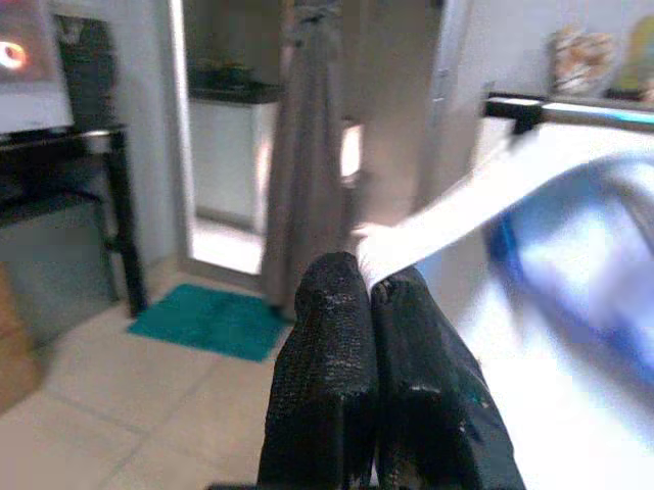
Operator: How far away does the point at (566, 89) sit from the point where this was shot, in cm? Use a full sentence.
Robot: The camera sees the point at (566, 89) at a depth of 93.5 cm.
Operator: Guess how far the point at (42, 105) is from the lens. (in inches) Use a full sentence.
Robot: The distance from the camera to the point at (42, 105) is 38.0 in.
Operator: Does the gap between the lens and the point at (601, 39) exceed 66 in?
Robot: No
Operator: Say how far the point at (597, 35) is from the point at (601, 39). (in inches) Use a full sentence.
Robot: The 3D distance between the point at (597, 35) and the point at (601, 39) comes to 0.5 in.
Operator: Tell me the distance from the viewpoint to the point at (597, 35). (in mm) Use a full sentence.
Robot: In this image, the depth of the point at (597, 35) is roughly 926 mm.
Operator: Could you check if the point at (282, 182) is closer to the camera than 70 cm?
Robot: No
